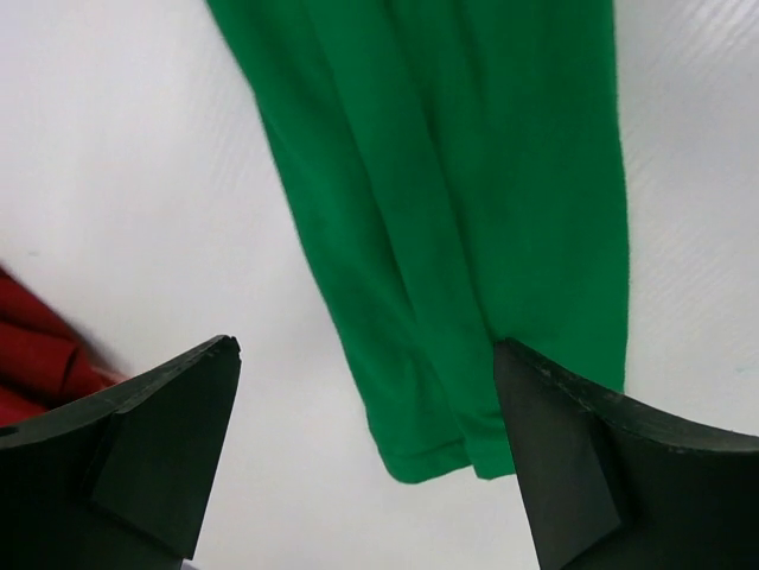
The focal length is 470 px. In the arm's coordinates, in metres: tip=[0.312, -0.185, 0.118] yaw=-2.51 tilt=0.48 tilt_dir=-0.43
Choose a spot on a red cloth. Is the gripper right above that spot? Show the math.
Red cloth: at (45, 368)
Spot straight below the gripper: (413, 247)
Error right in the image ≈ -0.241 m
Error up in the image ≈ -0.100 m
Image right, in the arm's axes = (cos(yaw), sin(yaw)) = (cos(-2.51), sin(-2.51)) = (-0.807, -0.590)
Image up, in the arm's axes = (-sin(yaw), cos(yaw)) = (0.590, -0.807)
Move = error right · image right + error up · image up = -0.241 · (-0.807, -0.590) + (-0.100) · (0.590, -0.807) = (0.135, 0.223) m
New position = tip + move = (0.312, -0.185) + (0.135, 0.223) = (0.447, 0.038) m
Length of the move = √(0.135² + 0.223²) = 0.261 m
Lined up (within 0.02 m)? 0.261 ≥ 0.02, so no
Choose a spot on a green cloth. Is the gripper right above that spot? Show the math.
Green cloth: at (441, 131)
Spot straight below the gripper: (413, 247)
Error right in the image ≈ 0.010 m
Error up in the image ≈ 0.053 m
Image right, in the arm's axes = (cos(yaw), sin(yaw)) = (cos(-2.51), sin(-2.51)) = (-0.807, -0.590)
Image up, in the arm's axes = (-sin(yaw), cos(yaw)) = (0.590, -0.807)
Move = error right · image right + error up · image up = 0.010 · (-0.807, -0.590) + 0.053 · (0.590, -0.807) = (0.023, -0.049) m
New position = tip + move = (0.312, -0.185) + (0.023, -0.049) = (0.335, -0.234) m
Length of the move = √(0.023² + (-0.049)²) = 0.054 m
Lined up (within 0.02 m)? 0.054 ≥ 0.02, so no
